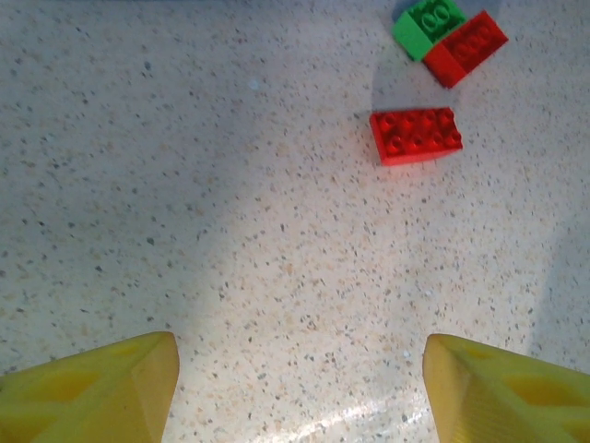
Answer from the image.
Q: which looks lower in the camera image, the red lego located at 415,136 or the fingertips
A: the fingertips
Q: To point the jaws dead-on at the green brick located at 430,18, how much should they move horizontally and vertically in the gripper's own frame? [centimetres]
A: right: 9.5 cm / up: 8.6 cm
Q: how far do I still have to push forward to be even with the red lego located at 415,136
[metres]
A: 0.163 m
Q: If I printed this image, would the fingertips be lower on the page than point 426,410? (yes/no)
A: no
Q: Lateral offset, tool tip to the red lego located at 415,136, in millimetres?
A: right: 73 mm
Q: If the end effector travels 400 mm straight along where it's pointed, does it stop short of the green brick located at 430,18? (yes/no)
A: no
